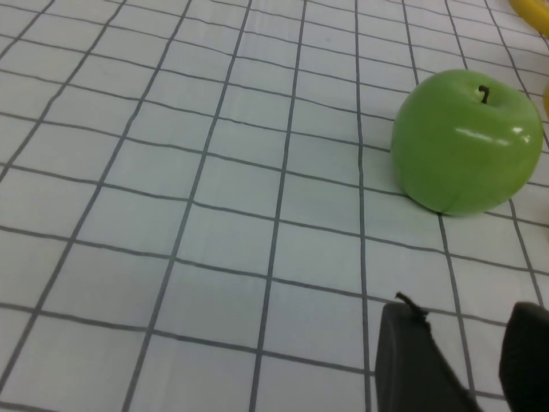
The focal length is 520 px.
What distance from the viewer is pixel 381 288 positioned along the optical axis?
0.259 metres

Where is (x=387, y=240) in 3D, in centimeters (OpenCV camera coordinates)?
(6.1, 1.9, 28.2)

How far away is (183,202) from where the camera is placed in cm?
27.1

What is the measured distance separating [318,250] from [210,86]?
14.8 centimetres

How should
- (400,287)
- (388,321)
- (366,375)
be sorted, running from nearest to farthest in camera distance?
(388,321) → (366,375) → (400,287)

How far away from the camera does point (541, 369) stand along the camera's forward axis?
0.099 metres

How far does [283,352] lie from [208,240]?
0.223 ft

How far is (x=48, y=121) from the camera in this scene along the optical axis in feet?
0.962

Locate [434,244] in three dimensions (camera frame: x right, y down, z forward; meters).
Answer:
(0.088, 0.021, 0.287)

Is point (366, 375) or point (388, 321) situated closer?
point (388, 321)

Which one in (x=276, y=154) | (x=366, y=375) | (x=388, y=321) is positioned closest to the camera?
(x=388, y=321)

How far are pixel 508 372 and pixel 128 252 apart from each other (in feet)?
0.583

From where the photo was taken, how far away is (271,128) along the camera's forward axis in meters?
0.330

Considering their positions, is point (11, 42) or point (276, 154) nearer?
point (276, 154)

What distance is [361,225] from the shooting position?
28.6 centimetres

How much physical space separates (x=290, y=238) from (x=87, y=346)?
0.111 metres

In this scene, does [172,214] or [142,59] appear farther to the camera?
[142,59]

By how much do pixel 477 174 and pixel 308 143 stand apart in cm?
10.3

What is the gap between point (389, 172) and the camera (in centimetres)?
32.3

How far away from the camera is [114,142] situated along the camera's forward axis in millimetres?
292

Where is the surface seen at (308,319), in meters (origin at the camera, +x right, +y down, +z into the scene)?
(0.016, 0.052, 0.237)

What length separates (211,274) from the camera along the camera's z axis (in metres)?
0.243

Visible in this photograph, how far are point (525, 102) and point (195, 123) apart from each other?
0.611ft
